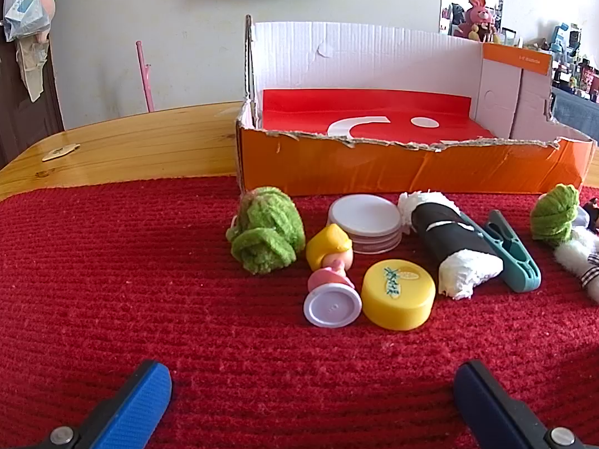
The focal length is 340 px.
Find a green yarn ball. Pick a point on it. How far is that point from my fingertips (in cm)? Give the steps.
Where the fingertips would meet: at (311, 355), depth ≈ 13.1 cm
Green yarn ball: at (264, 237), depth ≈ 13.7 cm
Ahead = object depth - fingertip depth = 13.7 - 13.1 = 0.6 cm
Right of the fingertips ≈ -1.9 cm
Down from the fingertips ≈ -4.7 cm
Distance = √(ahead² + right² + down²) = √(0.6² + (-1.9)² + (-4.7)²) = 5.1 cm
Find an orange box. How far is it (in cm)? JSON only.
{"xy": [401, 170], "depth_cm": 19.0}
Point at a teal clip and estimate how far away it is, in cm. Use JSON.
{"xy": [515, 251], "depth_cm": 15.2}
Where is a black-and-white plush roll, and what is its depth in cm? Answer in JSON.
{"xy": [451, 242], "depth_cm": 14.0}
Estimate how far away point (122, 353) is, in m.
0.117
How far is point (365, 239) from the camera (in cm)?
16.3
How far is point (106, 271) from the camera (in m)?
0.153
